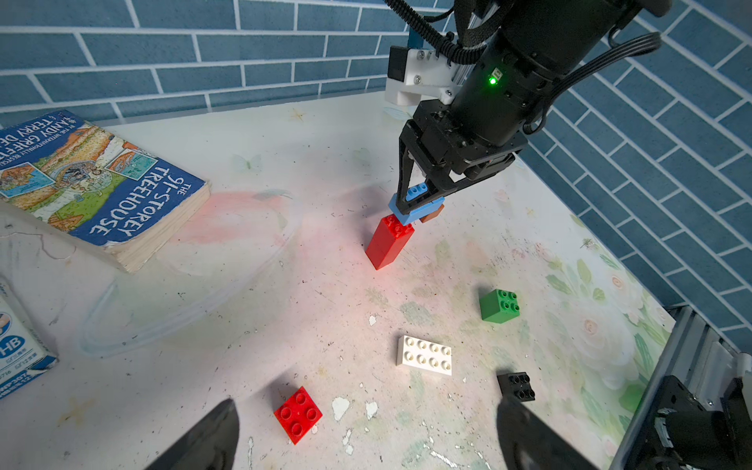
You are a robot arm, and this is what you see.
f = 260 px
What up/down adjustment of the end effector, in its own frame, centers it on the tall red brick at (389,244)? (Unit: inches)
2.1 in down
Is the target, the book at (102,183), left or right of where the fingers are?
left
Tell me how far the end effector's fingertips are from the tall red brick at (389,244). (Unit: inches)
~9.5 in
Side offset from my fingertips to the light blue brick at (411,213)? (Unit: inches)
1.8 in right
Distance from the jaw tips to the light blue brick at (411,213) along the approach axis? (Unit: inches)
~7.8 in
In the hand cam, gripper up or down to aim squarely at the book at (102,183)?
up
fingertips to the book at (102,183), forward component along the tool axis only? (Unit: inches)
~9.2 in
